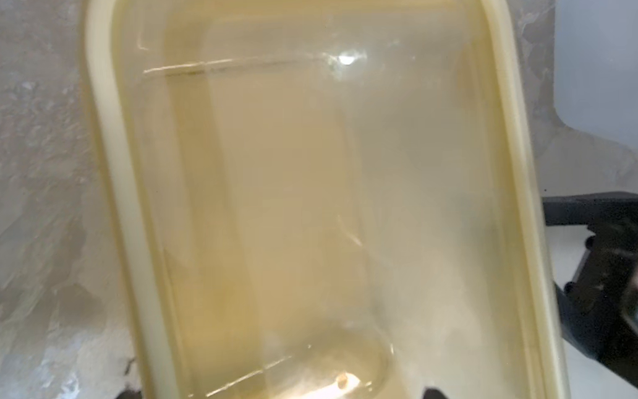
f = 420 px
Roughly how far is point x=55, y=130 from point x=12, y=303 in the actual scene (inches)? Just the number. 2.0
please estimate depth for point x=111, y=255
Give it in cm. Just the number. 13.2
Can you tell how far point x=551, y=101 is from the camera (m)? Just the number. 0.251
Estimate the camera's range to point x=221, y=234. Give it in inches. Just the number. 5.9
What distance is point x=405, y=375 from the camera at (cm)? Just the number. 18.7
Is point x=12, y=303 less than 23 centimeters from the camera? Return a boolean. True
